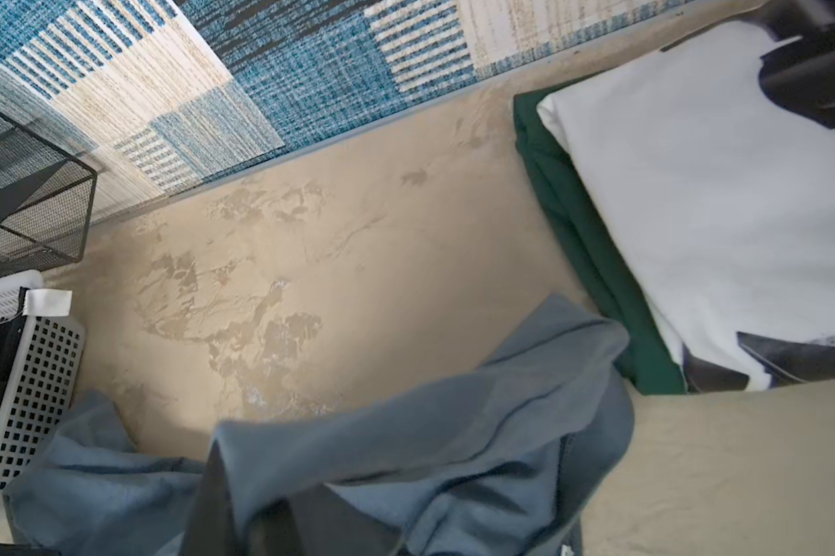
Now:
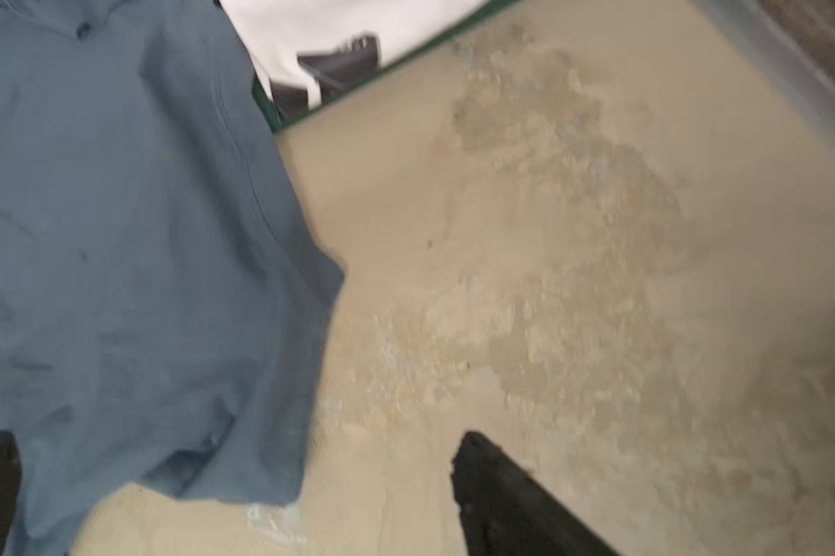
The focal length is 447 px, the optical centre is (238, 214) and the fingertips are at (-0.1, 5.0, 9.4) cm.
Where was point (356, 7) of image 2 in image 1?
out of view
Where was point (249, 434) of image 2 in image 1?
out of view
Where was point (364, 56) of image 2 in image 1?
out of view
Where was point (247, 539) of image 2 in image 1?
out of view
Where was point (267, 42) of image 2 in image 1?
[689, 307]
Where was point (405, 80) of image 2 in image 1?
out of view
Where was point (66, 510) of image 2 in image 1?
out of view
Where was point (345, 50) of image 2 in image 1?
[828, 344]
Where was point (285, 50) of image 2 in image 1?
[718, 323]
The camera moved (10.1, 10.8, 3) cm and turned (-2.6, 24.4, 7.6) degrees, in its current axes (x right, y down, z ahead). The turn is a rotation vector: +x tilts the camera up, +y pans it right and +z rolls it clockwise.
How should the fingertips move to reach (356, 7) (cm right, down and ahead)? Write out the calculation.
Match in image 1: out of view, so can't triangulate
Depth by eye ≈ 27.0 cm
Right of the camera ≈ 7.2 cm
Down from the camera ≈ -11.7 cm
Offset = (right, down, depth) − fingertips = (7.2, -11.7, 27.0) − (-0.1, 5.0, 9.4) = (7.3, -16.7, 17.6) cm
Would closing now pinch that exact spot? no
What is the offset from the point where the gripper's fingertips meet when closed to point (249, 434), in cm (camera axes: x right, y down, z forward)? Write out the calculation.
Match in image 1: out of view, so can't triangulate
Depth by eye ≈ 22.6 cm
Right of the camera ≈ 0.6 cm
Down from the camera ≈ 10.5 cm
Offset = (right, down, depth) − fingertips = (0.6, 10.5, 22.6) − (-0.1, 5.0, 9.4) = (0.7, 5.5, 13.2) cm
Would closing now pinch that exact spot? no
